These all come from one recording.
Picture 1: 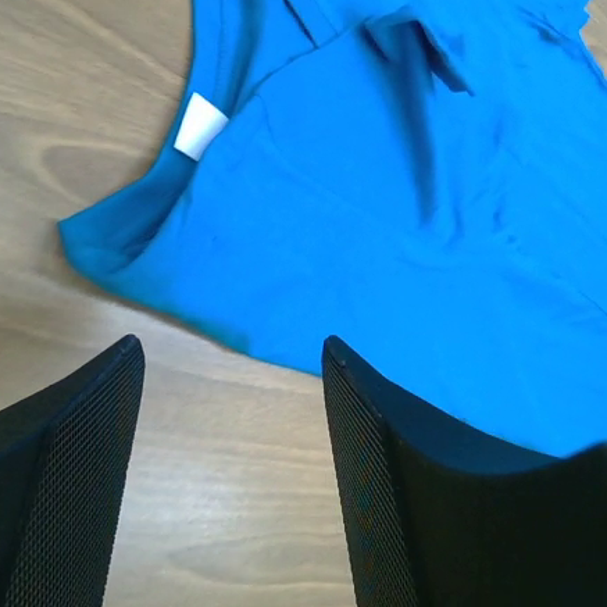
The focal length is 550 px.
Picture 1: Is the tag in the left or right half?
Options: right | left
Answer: left
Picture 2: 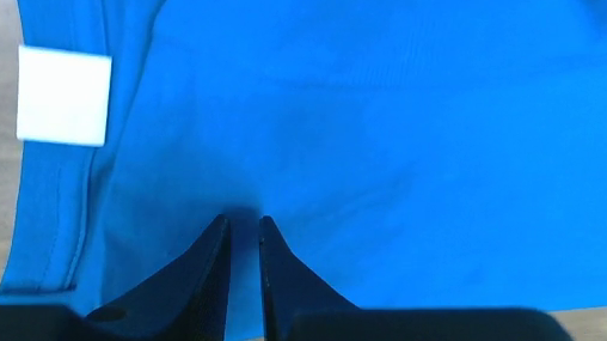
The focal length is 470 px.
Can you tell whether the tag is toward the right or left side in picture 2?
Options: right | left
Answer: left
